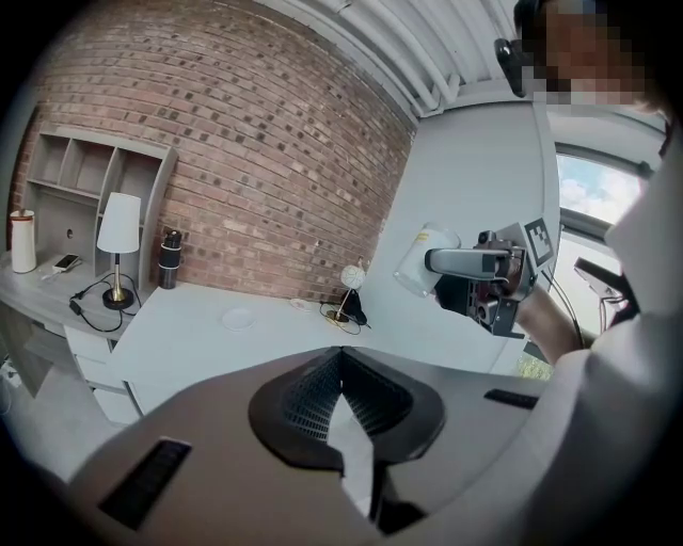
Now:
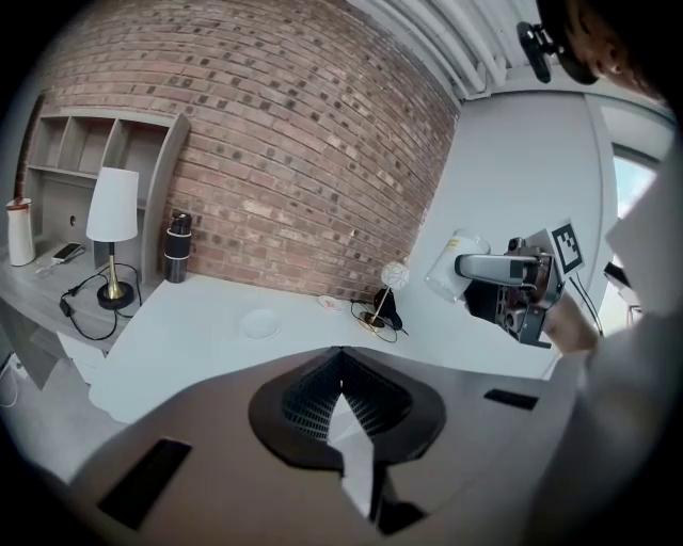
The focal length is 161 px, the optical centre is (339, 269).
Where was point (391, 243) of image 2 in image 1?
[353, 250]
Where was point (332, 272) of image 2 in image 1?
[301, 277]
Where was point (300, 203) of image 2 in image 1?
[270, 220]
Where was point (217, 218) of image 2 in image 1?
[201, 234]
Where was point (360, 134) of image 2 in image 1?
[320, 160]
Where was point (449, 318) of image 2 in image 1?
[408, 312]
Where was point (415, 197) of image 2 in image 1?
[373, 209]
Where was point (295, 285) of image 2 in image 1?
[269, 289]
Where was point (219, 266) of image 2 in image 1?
[203, 274]
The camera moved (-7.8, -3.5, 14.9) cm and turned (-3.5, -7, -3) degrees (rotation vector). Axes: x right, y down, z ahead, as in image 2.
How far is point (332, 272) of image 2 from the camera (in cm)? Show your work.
Match in image 1: (301, 277)
Lens distortion: small
With the camera's turn undone = (301, 277) rotated by (3.5, 7, 3) degrees = (321, 266)
Shift in x = 321 − 332 = -11 px
Pixels from centre = 321 − 339 = -18 px
Depth = (focal length × move right − pixels from centre × move ahead) / shift = (161 × (-7.8) − (-18) × 14.9) / (-11) = (-1255.8 − (-268.2)) / (-11) = -987.6 / (-11) = 89.8 cm
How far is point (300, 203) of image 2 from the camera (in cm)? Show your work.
Match in image 1: (270, 220)
Lens distortion: small
With the camera's turn undone = (270, 220) rotated by (3.5, 7, 3) degrees = (294, 208)
Shift in x = 294 − 300 = -6 px, too small to triangulate
Depth ≈ 67.1 cm
